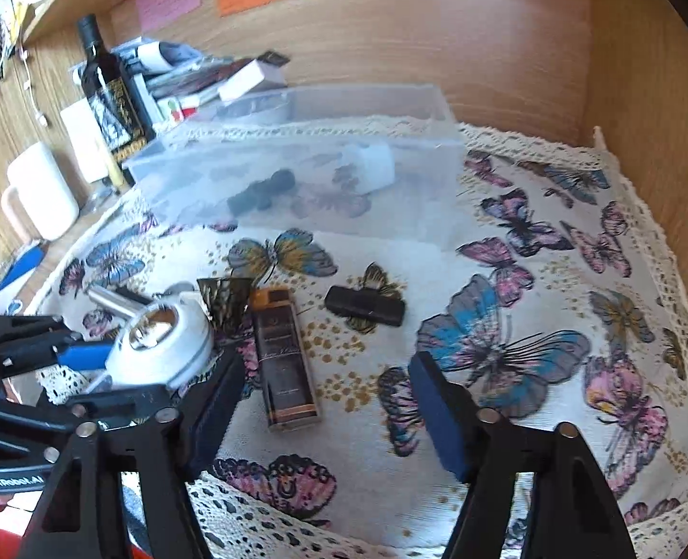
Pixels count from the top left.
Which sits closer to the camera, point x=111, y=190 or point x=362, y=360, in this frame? Weighing point x=111, y=190 against point x=362, y=360 for camera distance, the nearer is point x=362, y=360.
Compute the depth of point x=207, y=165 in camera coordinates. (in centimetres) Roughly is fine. Seen from the camera, point x=207, y=165 lies at a depth of 18 cm.
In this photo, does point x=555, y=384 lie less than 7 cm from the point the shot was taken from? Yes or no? no
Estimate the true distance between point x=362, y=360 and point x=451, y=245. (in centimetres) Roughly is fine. Between point x=362, y=360 and point x=451, y=245, the distance is 10 cm.
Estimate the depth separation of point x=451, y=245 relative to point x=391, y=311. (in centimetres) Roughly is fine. The front-to-back separation from point x=391, y=311 back to point x=451, y=245 is 3 cm.
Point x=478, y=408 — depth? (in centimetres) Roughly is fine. The z-distance from the camera to point x=478, y=408 is 8 cm.
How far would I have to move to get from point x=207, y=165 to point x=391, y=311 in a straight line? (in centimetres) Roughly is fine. Measured point to point, point x=207, y=165 and point x=391, y=311 are 15 cm apart.
